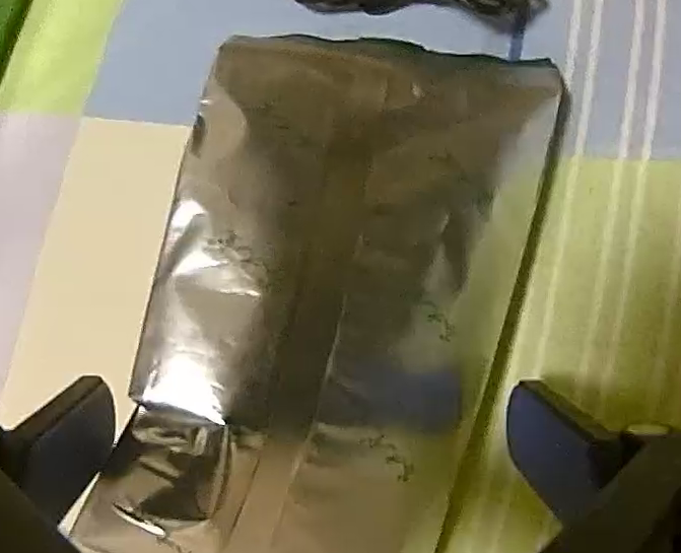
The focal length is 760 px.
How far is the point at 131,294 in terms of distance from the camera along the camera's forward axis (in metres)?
0.241

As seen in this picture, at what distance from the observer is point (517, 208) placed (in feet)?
0.542

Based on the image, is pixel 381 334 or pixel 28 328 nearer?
pixel 381 334

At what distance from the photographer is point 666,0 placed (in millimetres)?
169

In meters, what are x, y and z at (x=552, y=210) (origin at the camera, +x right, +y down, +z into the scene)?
(0.050, -0.015, 0.173)

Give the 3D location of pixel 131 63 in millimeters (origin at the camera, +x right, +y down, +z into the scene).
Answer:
(-80, -81, 275)

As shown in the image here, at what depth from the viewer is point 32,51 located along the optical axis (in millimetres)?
319

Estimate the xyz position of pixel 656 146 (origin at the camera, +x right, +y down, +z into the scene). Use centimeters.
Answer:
(7.3, -2.9, 16.3)

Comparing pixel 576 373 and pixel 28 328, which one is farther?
pixel 28 328

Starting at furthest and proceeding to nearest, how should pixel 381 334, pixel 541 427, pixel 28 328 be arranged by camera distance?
pixel 28 328 → pixel 381 334 → pixel 541 427

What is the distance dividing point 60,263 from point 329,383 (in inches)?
6.12

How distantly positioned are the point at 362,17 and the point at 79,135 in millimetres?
127

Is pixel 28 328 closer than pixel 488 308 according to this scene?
No

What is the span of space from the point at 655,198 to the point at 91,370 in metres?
0.179

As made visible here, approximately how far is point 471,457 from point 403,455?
2.5cm

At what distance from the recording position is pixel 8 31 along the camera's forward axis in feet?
1.077

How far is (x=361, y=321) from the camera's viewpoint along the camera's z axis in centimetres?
15.1

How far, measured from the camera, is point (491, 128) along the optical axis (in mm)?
163

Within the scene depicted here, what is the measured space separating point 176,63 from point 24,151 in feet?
0.284

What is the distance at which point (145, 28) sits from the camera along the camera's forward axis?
27.6 cm

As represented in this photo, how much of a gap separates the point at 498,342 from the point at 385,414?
0.037 meters

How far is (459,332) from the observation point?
0.157m

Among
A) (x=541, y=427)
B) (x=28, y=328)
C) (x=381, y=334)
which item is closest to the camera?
(x=541, y=427)
